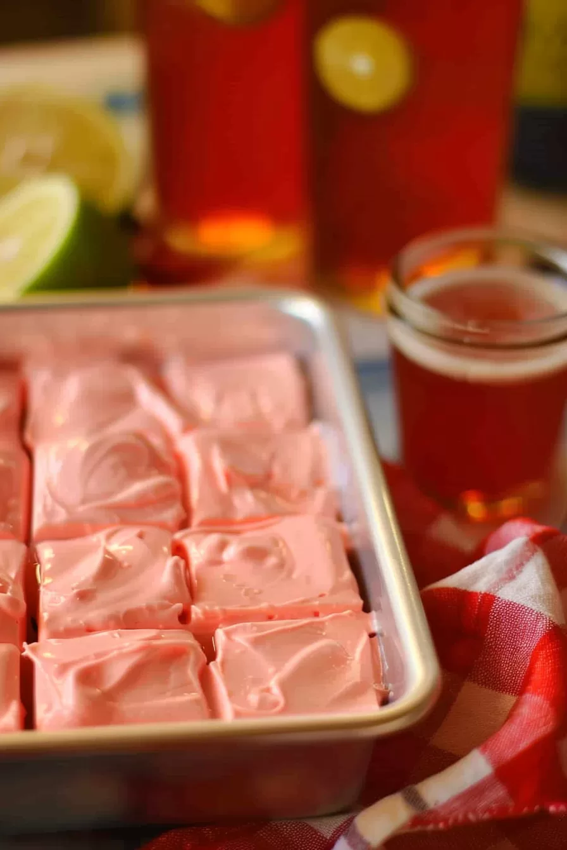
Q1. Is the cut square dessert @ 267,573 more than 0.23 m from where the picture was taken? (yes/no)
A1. Yes.

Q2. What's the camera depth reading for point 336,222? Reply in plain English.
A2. About 0.694 m from the camera.

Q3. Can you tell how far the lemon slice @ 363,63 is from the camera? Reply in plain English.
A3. I'd say 0.627 m.

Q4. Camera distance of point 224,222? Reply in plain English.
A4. About 0.695 m from the camera.

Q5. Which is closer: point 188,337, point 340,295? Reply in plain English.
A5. Point 188,337 is closer to the camera.

